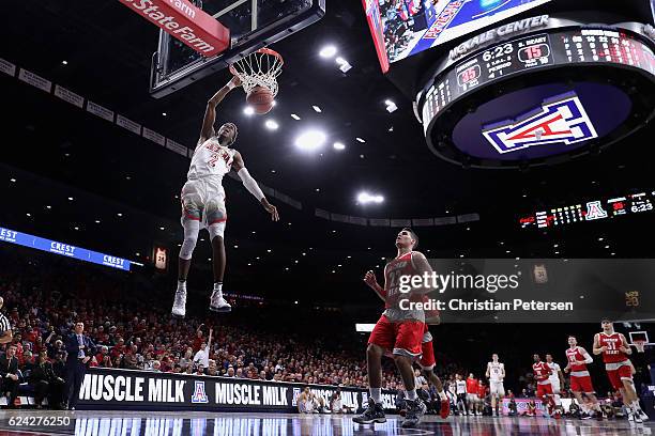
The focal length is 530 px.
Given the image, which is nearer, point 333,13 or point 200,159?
point 200,159

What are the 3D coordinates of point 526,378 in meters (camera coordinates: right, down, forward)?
(10.74, 8.71, 28.41)

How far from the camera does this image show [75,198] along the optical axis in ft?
66.3

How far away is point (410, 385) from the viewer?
5.51 m

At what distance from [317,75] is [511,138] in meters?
5.77

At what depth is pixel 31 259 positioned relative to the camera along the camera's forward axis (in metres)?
20.9

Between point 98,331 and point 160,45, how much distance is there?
12.6m

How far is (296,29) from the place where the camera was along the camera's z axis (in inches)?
188

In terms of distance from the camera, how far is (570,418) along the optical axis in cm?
1414

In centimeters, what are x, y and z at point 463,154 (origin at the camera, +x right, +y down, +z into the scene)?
(275, -128, 1059)

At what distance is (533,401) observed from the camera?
1948 cm

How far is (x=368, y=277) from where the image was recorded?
5.57 metres

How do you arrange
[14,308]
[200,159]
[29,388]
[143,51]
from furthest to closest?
[14,308], [143,51], [29,388], [200,159]

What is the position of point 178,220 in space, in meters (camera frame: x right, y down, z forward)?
(-6.40, 0.11, 22.52)

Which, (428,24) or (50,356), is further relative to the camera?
(50,356)

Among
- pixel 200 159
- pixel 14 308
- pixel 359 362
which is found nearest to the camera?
pixel 200 159

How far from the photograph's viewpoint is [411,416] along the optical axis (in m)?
5.49

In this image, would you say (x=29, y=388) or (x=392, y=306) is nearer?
(x=392, y=306)

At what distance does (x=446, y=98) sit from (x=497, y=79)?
3.00 feet

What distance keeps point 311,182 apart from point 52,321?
34.3 feet

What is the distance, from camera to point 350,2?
1103 cm

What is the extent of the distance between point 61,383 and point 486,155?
30.9ft

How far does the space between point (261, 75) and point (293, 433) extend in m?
3.96
